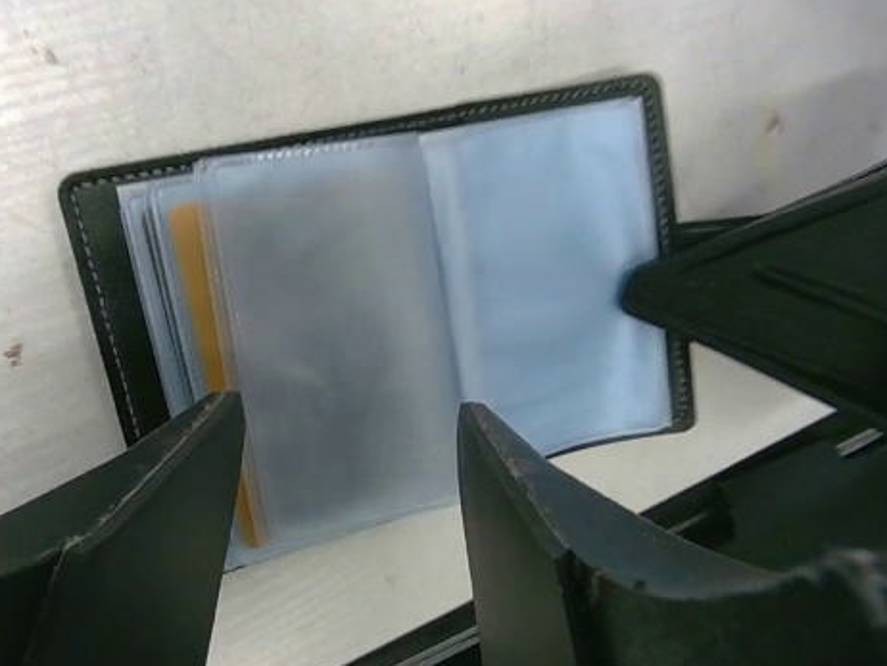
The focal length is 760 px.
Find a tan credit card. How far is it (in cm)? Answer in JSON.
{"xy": [187, 215], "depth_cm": 17.1}
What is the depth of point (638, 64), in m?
0.216
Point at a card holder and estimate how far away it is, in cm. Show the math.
Position in the image: (455, 210)
Opposite edges: (356, 126), (427, 508)
Apparent span = √((427 − 356)² + (508 − 126)²) = 389 px
Physical span ≈ 10.0 cm
Depth = focal length × physical span ÷ apparent span = 760 × 10.0 ÷ 389 = 19.5 cm
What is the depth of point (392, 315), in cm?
18.7
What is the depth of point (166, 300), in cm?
17.6
